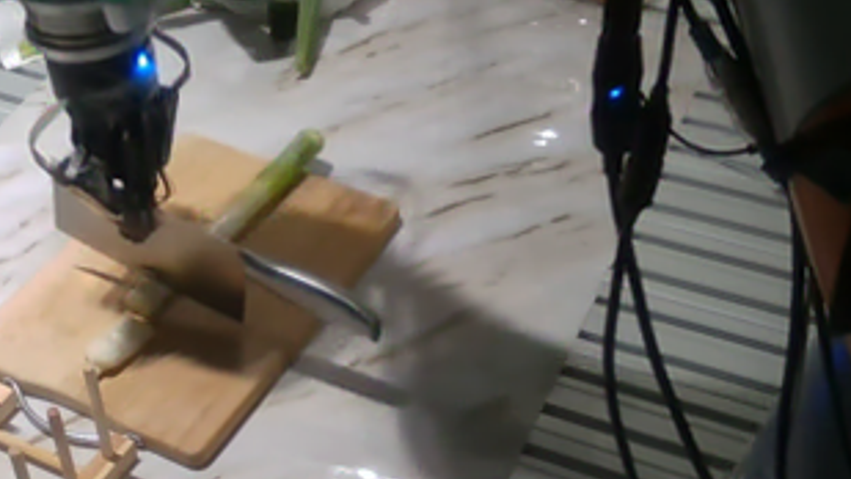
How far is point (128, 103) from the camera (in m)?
0.86
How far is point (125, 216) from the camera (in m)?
0.95
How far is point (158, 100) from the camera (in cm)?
94.3
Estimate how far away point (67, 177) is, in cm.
88.6
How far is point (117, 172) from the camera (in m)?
0.92
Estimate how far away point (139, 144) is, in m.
0.93
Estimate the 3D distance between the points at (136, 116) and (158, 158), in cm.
5.3
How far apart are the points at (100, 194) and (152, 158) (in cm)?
5.9
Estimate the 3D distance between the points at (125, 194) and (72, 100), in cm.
9.1
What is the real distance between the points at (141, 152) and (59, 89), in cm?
8.8
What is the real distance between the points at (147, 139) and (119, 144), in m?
0.03
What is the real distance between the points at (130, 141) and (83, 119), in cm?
4.3
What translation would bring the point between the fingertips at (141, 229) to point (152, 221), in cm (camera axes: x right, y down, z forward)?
0.9, -0.6, -0.3
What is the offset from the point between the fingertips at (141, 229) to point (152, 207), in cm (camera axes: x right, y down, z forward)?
1.0, -1.5, -1.5
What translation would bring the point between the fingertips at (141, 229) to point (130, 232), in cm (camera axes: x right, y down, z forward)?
-0.6, 0.5, -2.2
